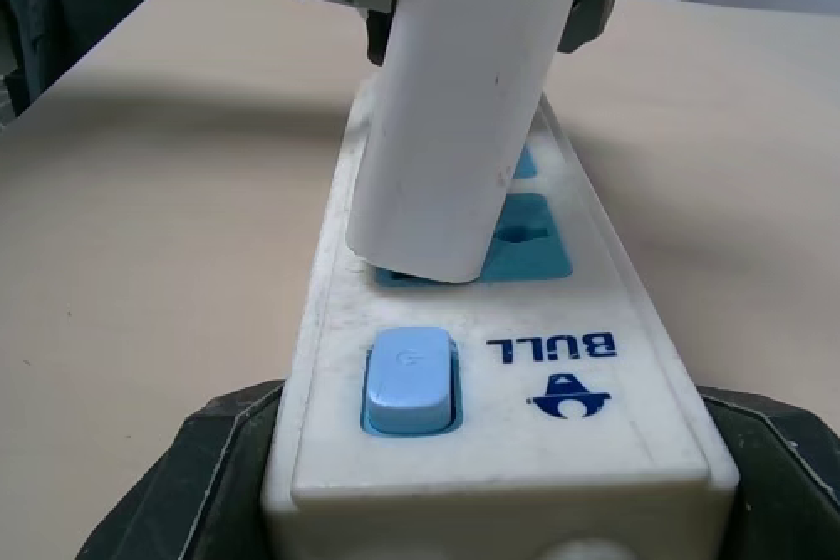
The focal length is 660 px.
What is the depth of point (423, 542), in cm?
7.6
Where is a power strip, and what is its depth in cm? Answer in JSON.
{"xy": [488, 391], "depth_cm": 8.5}
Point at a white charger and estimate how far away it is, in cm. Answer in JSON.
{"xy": [450, 106], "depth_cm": 8.9}
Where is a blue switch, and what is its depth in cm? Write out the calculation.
Location: (406, 384)
Opposite edges: (366, 381), (453, 381)
Apparent size = 453 - 366 = 87 px
Real size ~ 1.1 cm
Depth = focal length * real size / apparent size = 660 * 1.1 / 87 = 8.3 cm
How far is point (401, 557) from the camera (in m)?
0.078
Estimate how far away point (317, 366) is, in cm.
9.0
